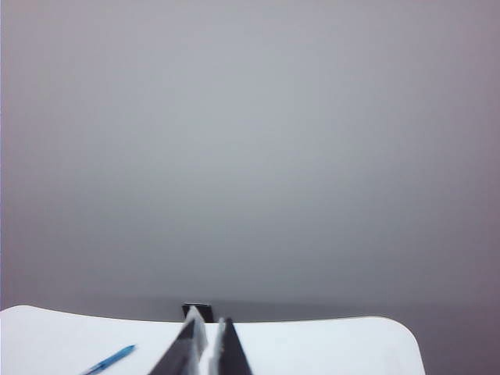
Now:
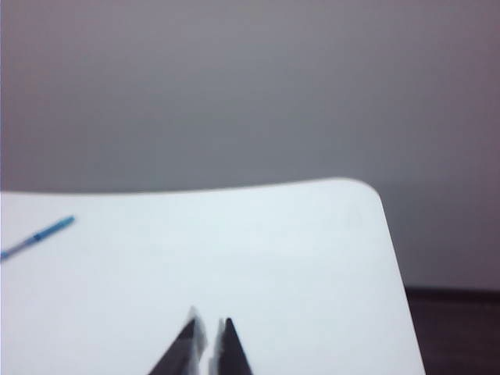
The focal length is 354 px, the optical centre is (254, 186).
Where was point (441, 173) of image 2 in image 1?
[485, 299]
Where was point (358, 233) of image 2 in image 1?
out of view
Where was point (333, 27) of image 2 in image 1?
[368, 168]
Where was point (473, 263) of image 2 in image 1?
out of view
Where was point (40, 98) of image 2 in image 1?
[111, 215]
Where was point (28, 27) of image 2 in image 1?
[110, 161]
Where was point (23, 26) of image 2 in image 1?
[106, 160]
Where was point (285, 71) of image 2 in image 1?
[325, 201]
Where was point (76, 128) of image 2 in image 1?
[138, 241]
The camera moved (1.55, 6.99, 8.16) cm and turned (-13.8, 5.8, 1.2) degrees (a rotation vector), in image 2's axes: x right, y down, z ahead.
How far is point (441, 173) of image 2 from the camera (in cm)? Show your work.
Same point in image 1: (485, 299)
Lens distortion: small
Without the rotation = (485, 299) rotated by (13.8, -5.8, -1.2) degrees = (430, 202)
Disparity in y = 202 - 173 = 29 px
Pixels from centre = 202 - 186 = 16 px
Depth = (focal length * move down - pixels from centre * move ahead) / disparity = (354 * 6.99 - 16 * 8.16) / 29 = (2474.46 - 130.56) / 29 = 2343.9 / 29 = 80.8 cm
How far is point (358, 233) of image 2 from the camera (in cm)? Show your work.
Same point in image 1: out of view, so can't triangulate
Depth ~ 39.9 cm
